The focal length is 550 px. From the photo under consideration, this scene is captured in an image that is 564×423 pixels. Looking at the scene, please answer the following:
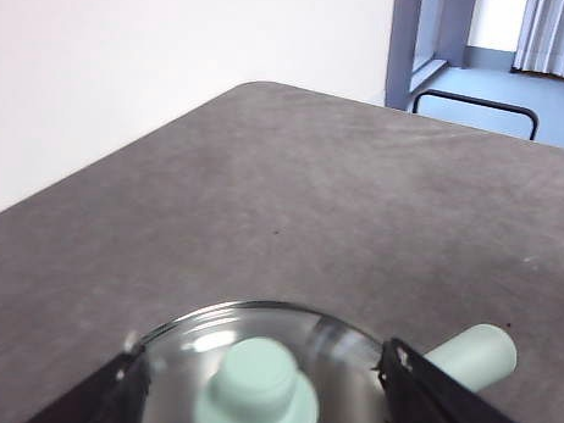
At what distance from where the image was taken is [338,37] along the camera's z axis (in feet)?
3.900

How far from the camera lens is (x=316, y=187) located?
0.677 metres

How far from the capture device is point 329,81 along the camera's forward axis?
1213 mm

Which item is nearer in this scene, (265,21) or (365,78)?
(265,21)

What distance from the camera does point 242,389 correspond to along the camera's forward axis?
0.209 metres

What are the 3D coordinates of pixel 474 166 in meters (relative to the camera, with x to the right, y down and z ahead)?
(0.246, -0.058, 0.721)

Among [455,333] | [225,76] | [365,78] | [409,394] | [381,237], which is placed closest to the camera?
[409,394]

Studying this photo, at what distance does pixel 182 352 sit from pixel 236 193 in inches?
15.60

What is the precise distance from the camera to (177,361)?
27.9 cm

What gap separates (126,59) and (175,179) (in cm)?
17.5

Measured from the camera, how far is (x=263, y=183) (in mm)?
685

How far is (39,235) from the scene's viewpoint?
1.946ft

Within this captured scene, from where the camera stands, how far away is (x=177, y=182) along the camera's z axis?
68.7 centimetres

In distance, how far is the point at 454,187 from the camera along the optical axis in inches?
26.68

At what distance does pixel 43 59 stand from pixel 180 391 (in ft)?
1.591

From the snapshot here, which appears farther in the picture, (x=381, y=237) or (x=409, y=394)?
(x=381, y=237)

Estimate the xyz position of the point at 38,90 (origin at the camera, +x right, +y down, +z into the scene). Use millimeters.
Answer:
(-276, -137, 626)

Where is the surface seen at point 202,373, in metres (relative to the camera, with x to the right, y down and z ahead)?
(-0.041, 0.083, 0.281)

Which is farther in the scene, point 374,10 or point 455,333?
point 374,10

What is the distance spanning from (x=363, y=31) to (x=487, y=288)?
35.08 inches

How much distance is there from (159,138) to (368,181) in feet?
0.997

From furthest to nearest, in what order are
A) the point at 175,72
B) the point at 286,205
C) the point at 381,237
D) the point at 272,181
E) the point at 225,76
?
the point at 225,76, the point at 175,72, the point at 272,181, the point at 286,205, the point at 381,237

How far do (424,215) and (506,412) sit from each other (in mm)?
258
